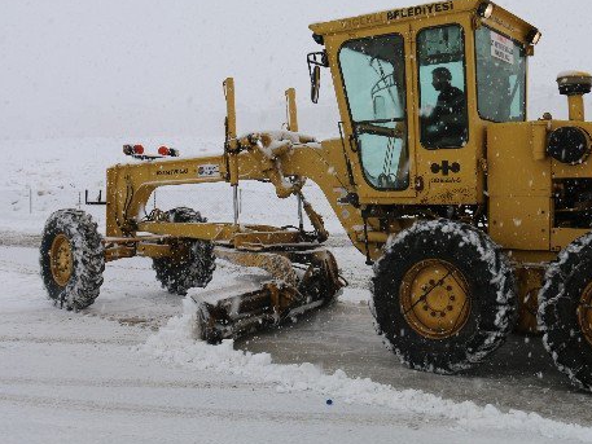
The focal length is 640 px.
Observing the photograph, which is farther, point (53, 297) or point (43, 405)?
point (53, 297)

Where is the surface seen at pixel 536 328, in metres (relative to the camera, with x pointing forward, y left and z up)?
(4.88, -1.81, -0.80)

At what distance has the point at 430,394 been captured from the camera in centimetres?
435

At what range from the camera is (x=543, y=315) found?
14.3 ft

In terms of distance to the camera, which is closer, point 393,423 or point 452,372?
point 393,423

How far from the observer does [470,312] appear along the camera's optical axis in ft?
15.3

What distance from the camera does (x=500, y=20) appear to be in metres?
5.49

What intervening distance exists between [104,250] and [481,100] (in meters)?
4.76

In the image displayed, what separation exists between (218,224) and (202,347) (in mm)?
2335

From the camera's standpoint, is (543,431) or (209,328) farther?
(209,328)

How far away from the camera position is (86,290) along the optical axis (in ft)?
24.5

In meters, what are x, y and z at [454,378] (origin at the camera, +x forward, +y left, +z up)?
(4.74, -1.15, -1.14)

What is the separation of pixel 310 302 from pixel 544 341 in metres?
3.11

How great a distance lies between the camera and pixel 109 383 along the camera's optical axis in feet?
15.3

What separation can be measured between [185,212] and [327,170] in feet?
9.91

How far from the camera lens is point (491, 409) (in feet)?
12.9

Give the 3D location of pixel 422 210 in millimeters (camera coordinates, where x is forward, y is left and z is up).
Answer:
(5646, -1108, 103)

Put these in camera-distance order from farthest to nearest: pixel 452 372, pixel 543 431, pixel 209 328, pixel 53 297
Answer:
pixel 53 297
pixel 209 328
pixel 452 372
pixel 543 431

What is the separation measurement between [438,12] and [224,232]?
11.3 feet

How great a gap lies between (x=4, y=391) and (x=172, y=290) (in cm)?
438

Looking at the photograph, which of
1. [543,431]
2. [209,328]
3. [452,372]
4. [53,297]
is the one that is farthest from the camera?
[53,297]

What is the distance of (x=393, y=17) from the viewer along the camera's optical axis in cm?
541

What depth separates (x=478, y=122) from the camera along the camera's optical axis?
5192 mm
